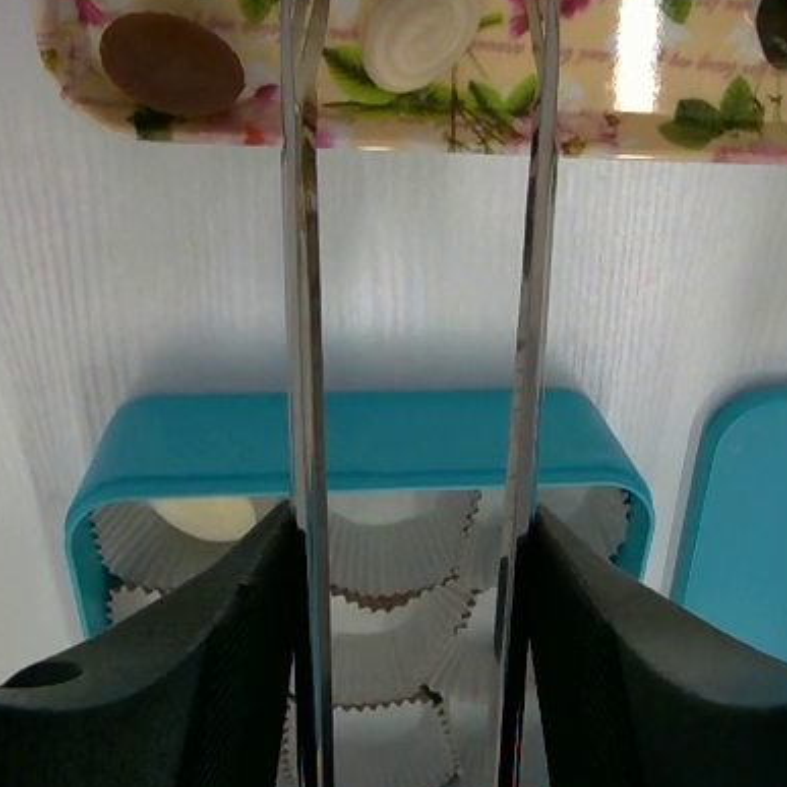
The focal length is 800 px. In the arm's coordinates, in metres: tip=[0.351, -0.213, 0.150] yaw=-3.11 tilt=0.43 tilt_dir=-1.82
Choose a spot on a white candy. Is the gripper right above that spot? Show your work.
White candy: pixel (424, 23)
Spot straight below the gripper: (363, 305)
Gap right in the image ≈ 0.018 m
Gap up in the image ≈ 0.085 m
Image right, in the arm's axes = (cos(yaw), sin(yaw)) = (cos(-3.11), sin(-3.11)) = (-1.000, -0.032)
Image up, in the arm's axes = (-sin(yaw), cos(yaw)) = (0.032, -1.000)
Move = gap right × image right + gap up × image up = 0.018 × (-1.000, -0.032) + 0.085 × (0.032, -1.000) = (-0.015, -0.086) m
New position = tip + move = (0.351, -0.213) + (-0.015, -0.086) = (0.336, -0.299) m
Length of the move = √((-0.015)² + (-0.086)²) = 0.087 m
Lined up (within 0.02 m)? 0.087 ≥ 0.02, so no
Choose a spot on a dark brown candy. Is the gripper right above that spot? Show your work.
Dark brown candy: pixel (171, 64)
Spot straight below the gripper: (363, 305)
Gap right in the image ≈ -0.050 m
Gap up in the image ≈ 0.076 m
Image right, in the arm's axes = (cos(yaw), sin(yaw)) = (cos(-3.11), sin(-3.11)) = (-1.000, -0.032)
Image up, in the arm's axes = (-sin(yaw), cos(yaw)) = (0.032, -1.000)
Move = gap right × image right + gap up × image up = -0.050 × (-1.000, -0.032) + 0.076 × (0.032, -1.000) = (0.052, -0.074) m
New position = tip + move = (0.351, -0.213) + (0.052, -0.074) = (0.403, -0.287) m
Length of the move = √(0.052² + (-0.074)²) = 0.090 m
Lined up (within 0.02 m)? 0.090 ≥ 0.02, so no
